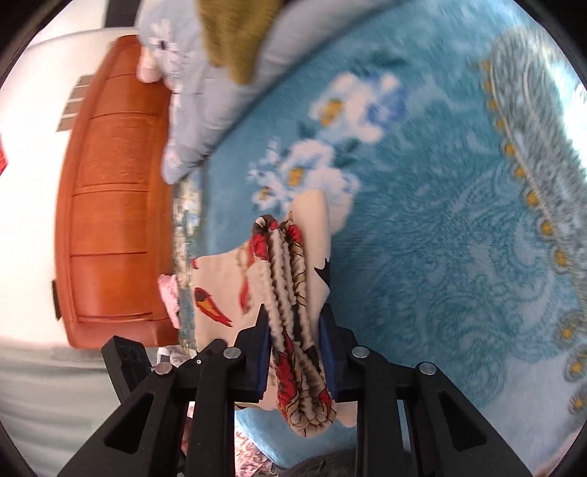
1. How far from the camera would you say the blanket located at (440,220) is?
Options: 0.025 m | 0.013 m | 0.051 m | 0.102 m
0.102 m
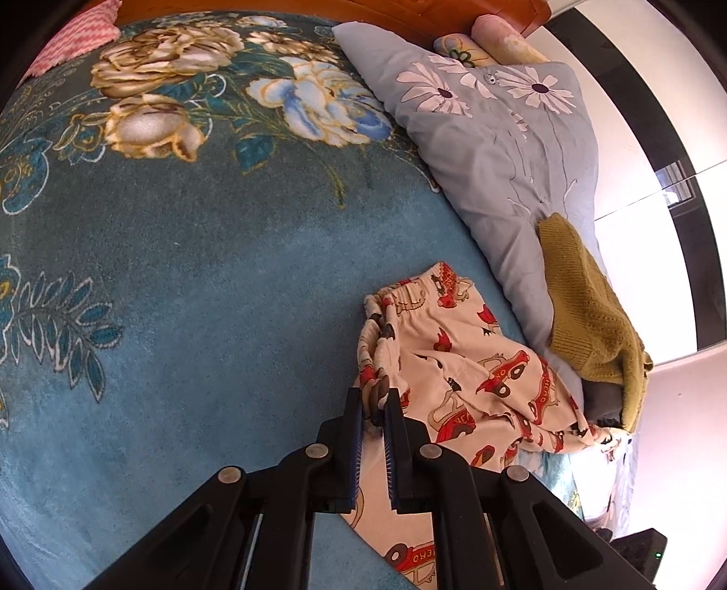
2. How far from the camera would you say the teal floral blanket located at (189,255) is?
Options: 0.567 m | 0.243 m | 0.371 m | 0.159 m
0.159 m
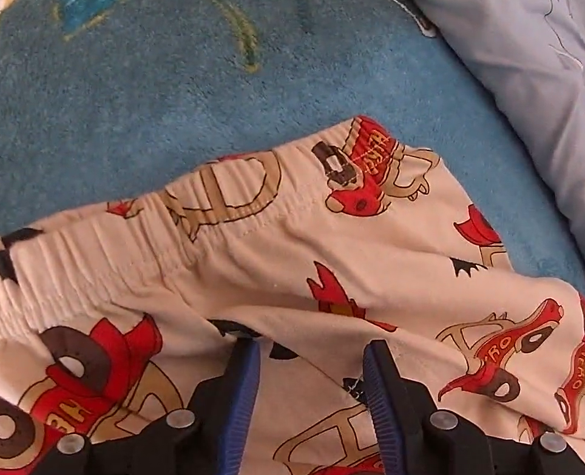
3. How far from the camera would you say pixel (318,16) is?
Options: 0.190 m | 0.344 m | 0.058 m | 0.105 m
0.190 m
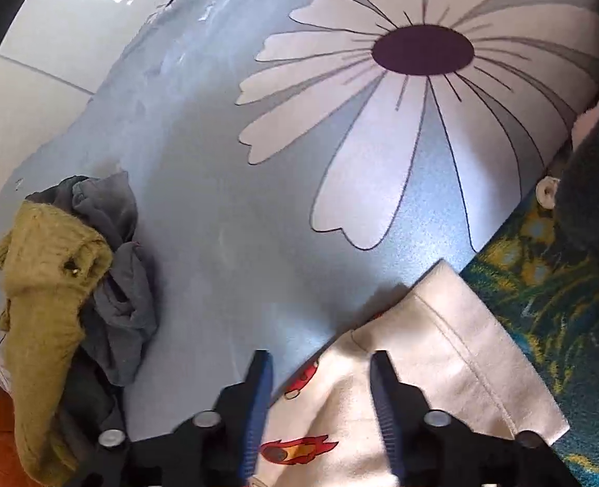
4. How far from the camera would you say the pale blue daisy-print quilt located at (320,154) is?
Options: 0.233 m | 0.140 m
0.140 m
